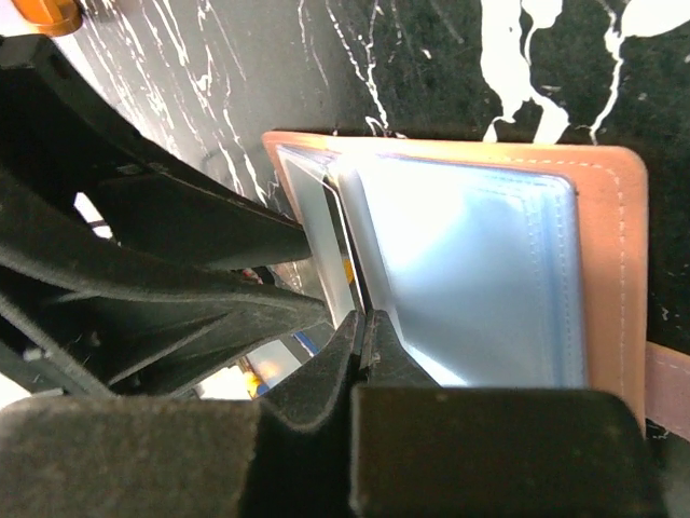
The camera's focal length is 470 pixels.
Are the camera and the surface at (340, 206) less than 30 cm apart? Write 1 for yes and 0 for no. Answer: 1
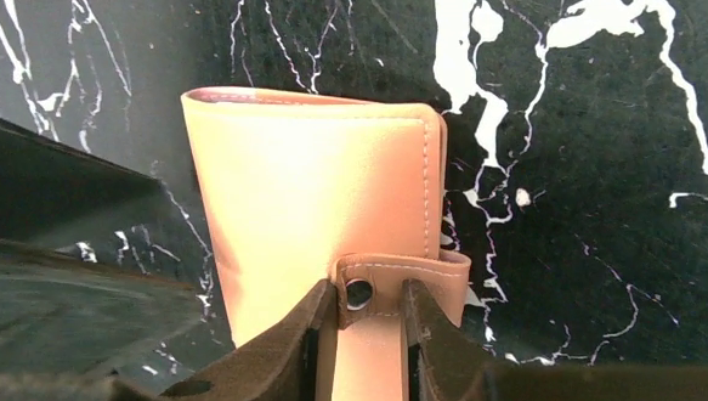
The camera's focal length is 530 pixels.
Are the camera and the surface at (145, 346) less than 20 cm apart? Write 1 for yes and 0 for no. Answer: 1
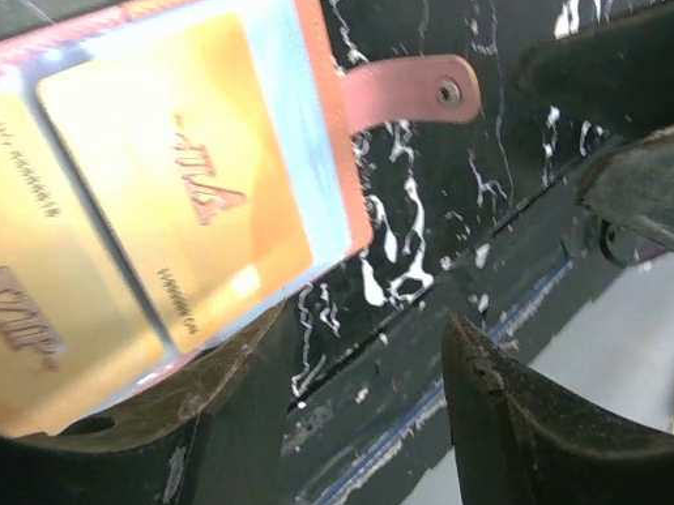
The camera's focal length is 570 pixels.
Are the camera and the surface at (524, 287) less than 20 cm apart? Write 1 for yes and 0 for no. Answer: 0
